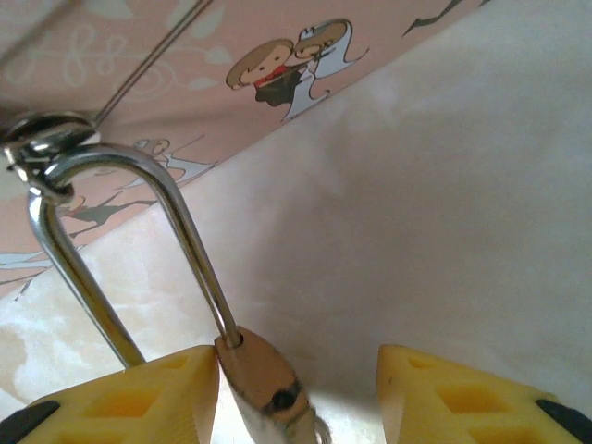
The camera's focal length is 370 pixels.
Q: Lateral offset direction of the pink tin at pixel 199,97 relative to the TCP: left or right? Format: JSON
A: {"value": "left"}
